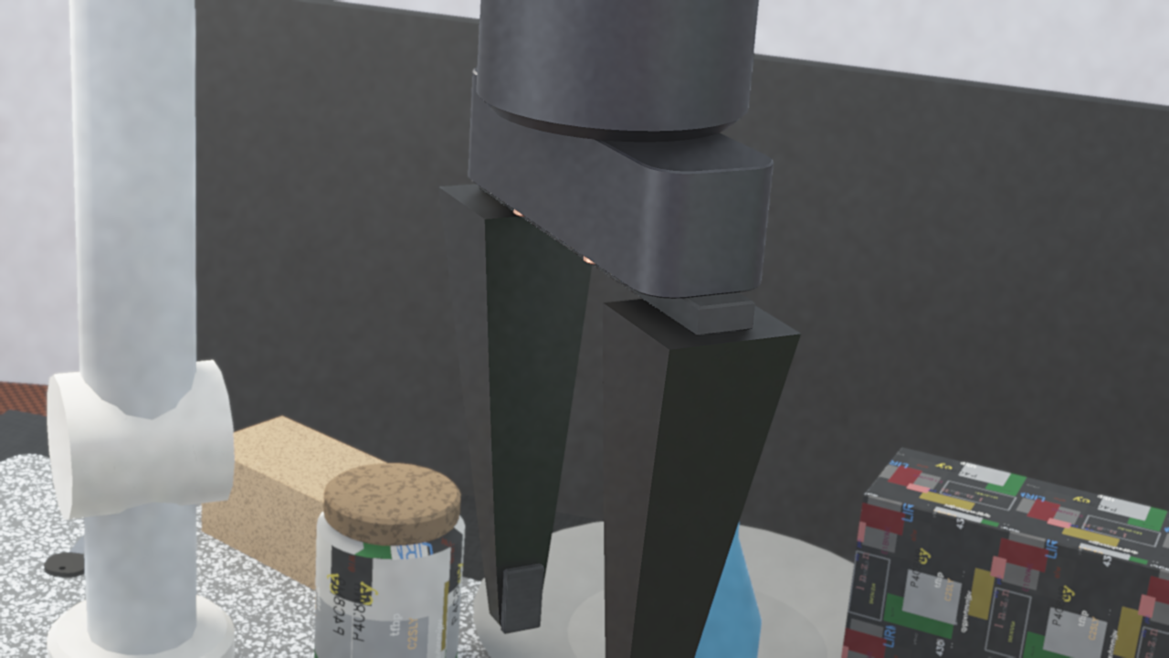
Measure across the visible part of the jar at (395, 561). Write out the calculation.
Physical span ~ 7.5 cm
Edge pixels: (316, 559), (462, 563)
Span in pixels = sqrt((462 - 316)**2 + (563 - 559)**2) = 146 px
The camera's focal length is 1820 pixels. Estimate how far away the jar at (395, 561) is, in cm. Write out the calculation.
Distance from the camera = focal length * physical span / span in pixels = 1820 * 7.5 / 146 = 93.5 cm
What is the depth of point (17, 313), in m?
3.61
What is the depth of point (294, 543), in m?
1.06
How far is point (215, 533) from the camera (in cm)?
111.3
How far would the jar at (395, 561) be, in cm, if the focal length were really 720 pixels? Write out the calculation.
Distance from the camera = focal length * physical span / span in pixels = 720 * 7.5 / 146 = 37.0 cm
